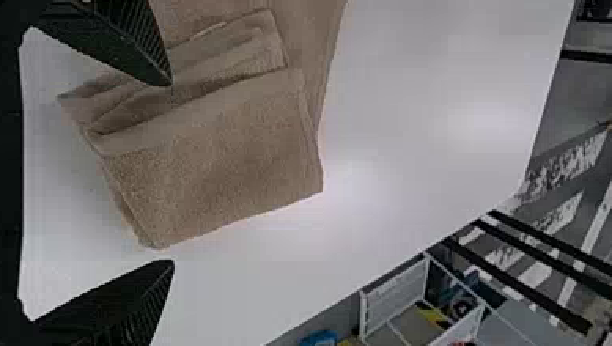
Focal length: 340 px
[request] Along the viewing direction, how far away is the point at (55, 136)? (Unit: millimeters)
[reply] 240
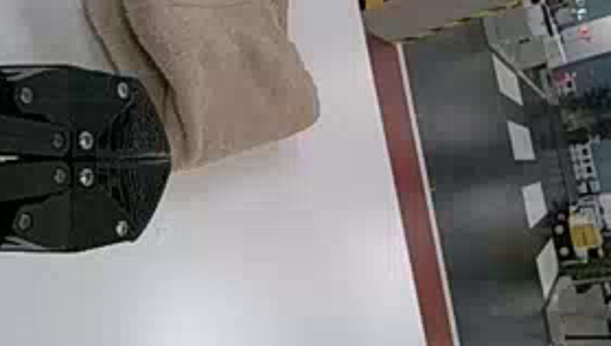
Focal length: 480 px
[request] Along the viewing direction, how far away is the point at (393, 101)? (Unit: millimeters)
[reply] 3026
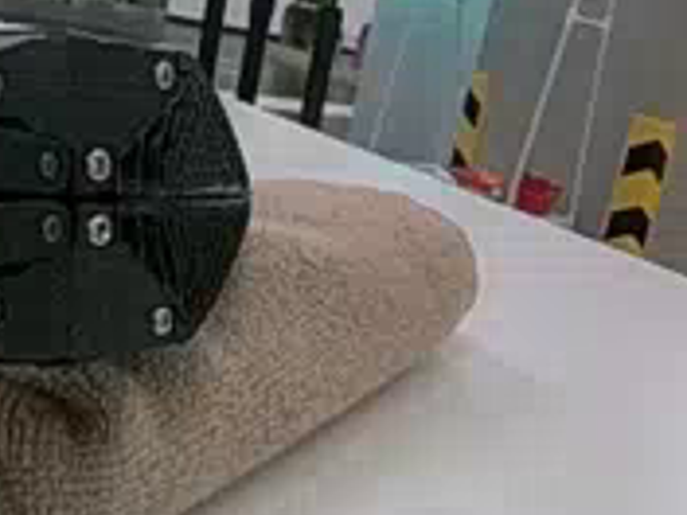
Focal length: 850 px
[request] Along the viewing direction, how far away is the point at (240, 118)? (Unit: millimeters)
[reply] 712
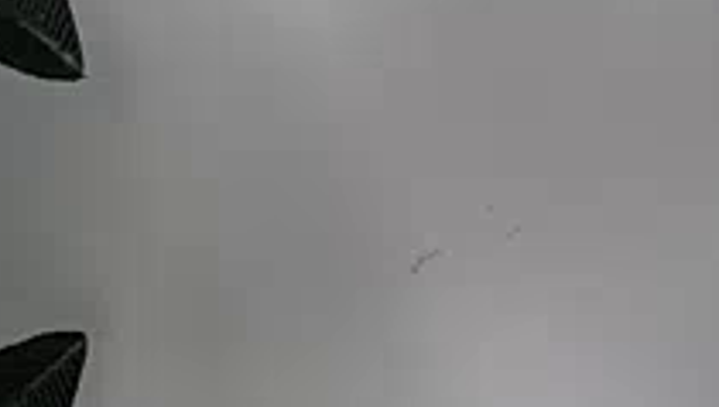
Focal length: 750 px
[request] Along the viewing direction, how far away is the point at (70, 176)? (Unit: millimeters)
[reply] 238
